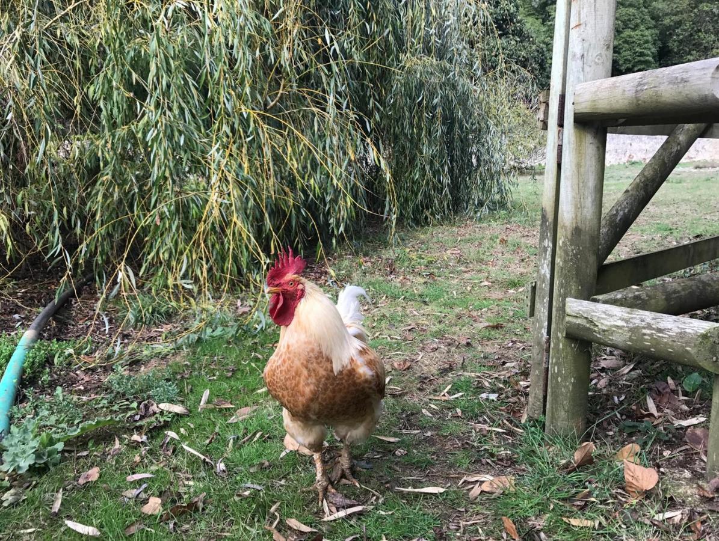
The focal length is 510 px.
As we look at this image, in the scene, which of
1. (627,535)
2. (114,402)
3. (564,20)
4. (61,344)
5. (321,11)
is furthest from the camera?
(321,11)

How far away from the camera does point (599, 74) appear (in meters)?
2.33

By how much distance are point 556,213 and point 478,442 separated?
1.33 meters

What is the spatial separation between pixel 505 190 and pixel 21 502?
8.56m

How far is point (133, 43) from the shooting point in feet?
13.5

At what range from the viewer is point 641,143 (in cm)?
1934

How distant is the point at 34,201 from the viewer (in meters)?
4.43

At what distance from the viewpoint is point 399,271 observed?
6.04 metres

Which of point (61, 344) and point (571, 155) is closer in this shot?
point (571, 155)

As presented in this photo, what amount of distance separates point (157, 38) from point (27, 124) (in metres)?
1.32

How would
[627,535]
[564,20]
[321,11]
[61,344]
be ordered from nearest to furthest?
[627,535]
[564,20]
[61,344]
[321,11]

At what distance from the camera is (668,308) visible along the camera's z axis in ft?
8.59

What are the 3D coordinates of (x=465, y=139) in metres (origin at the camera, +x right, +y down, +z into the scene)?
(1.71, -2.12, 8.20)

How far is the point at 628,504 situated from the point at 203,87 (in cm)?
463

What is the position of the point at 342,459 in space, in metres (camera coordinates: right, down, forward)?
(-0.09, 1.02, 2.74)

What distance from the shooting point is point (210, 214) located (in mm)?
4230

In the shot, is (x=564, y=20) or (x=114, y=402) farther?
(x=114, y=402)

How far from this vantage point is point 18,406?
3289mm

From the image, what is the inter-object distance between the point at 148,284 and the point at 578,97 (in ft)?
12.9

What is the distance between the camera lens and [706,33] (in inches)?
966

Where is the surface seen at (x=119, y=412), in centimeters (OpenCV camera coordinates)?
(-154, 91, 326)

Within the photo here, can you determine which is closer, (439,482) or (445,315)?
(439,482)

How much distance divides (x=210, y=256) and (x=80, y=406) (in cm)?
156
